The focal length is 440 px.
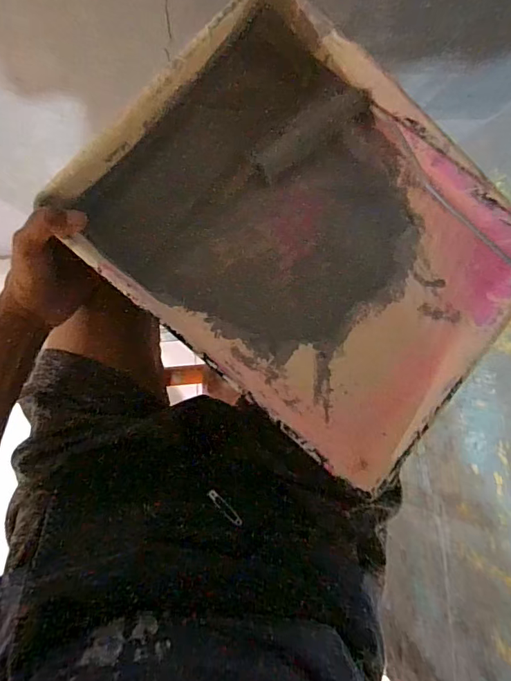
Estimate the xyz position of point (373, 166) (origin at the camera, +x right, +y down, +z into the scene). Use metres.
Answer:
(0.108, -0.167, 0.399)

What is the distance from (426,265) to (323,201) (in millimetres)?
114

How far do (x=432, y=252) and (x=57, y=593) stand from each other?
18.03 inches

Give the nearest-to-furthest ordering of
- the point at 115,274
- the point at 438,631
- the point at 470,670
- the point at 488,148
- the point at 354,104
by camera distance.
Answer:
1. the point at 115,274
2. the point at 354,104
3. the point at 488,148
4. the point at 470,670
5. the point at 438,631

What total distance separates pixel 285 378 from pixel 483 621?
103.8cm

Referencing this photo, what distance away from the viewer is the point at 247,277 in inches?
15.38

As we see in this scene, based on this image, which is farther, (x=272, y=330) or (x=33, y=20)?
(x=33, y=20)

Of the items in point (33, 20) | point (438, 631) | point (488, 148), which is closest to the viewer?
point (33, 20)

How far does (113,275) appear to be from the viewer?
0.332m

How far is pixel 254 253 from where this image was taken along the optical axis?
392mm

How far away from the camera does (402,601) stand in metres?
1.518

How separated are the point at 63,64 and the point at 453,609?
144.5cm

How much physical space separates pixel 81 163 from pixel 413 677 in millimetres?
1689

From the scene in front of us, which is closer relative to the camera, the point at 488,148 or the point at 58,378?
the point at 58,378

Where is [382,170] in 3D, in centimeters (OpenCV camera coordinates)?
(11.6, -16.4, 40.0)

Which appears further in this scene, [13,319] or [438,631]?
[438,631]

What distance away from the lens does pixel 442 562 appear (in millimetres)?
1267

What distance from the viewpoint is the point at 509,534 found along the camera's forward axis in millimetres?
993

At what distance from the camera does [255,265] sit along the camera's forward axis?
1.285 feet

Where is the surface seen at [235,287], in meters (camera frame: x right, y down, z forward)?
(-0.020, -0.054, 0.389)

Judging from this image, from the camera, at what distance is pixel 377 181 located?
402 mm

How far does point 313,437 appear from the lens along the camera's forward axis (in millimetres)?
397

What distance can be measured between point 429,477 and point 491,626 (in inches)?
12.49
